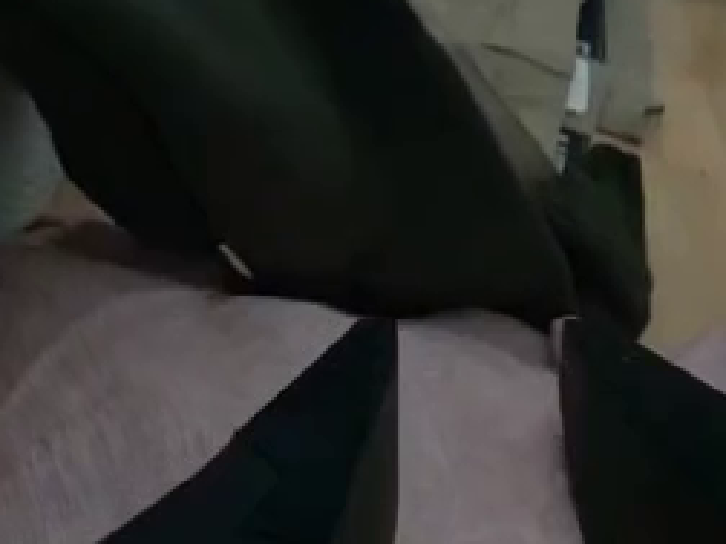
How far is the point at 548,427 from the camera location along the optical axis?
0.318 meters

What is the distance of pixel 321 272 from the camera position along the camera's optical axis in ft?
1.082

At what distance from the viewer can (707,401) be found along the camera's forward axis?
83 mm

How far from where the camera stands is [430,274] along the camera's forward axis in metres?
0.349

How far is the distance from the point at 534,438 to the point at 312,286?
92 millimetres

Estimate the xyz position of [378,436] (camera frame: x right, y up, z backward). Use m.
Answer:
(0.001, -0.014, -0.080)

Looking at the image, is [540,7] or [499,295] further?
[540,7]

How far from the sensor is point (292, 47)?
29.6 centimetres

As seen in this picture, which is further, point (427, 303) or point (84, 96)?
point (427, 303)

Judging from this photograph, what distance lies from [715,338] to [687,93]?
1.188ft

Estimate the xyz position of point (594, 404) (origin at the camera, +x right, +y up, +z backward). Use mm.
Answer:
(23, -13, -91)

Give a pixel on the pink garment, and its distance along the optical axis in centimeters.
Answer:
(191, 427), 26.5 centimeters

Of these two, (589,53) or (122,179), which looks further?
(589,53)

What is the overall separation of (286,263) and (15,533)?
12.3cm

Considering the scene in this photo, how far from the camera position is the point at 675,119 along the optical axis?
618 mm

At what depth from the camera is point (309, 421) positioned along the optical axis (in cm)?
7.9

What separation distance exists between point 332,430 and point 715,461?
30mm

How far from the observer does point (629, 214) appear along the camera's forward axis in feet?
1.722
